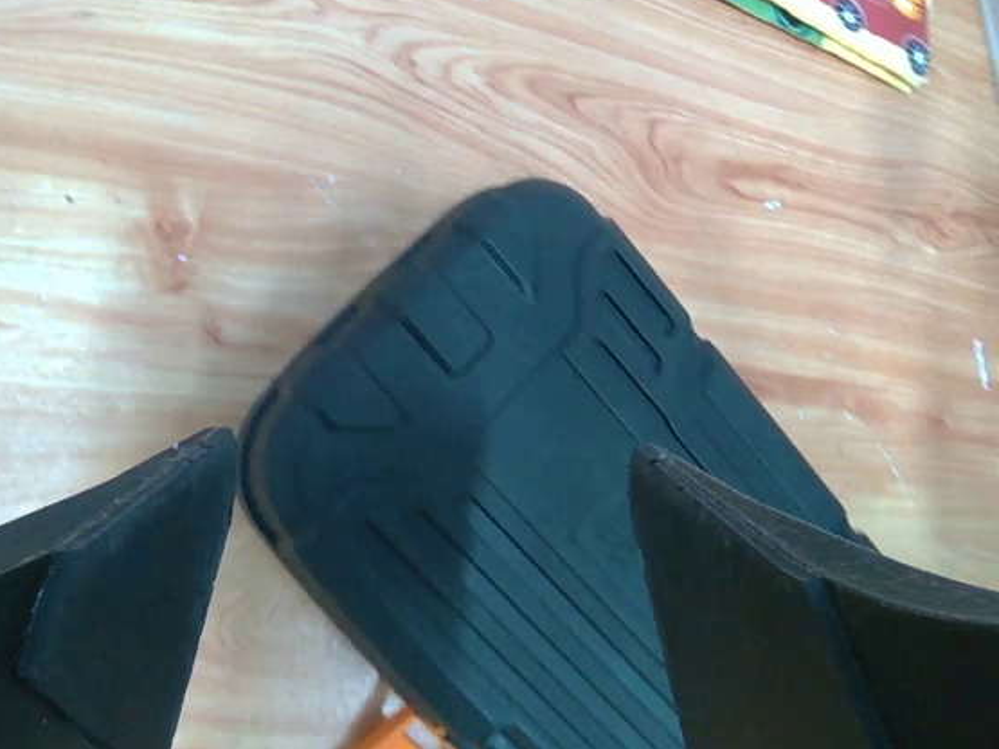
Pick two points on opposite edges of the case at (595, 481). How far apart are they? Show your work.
Actual size ≈ 14.0 cm
Edge pixels: (378, 670), (730, 364)
Size in pixels = √((730 - 378)² + (670 - 364)²) = 466 px
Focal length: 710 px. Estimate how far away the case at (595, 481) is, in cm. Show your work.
Depth = focal length · actual size / size in pixels = 710 · 14.0 / 466 = 21.3 cm
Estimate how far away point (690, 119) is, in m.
0.314
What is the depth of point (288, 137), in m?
0.248
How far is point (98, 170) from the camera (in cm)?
22.4
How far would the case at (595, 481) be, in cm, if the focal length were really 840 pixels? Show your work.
Depth = focal length · actual size / size in pixels = 840 · 14.0 / 466 = 25.2 cm
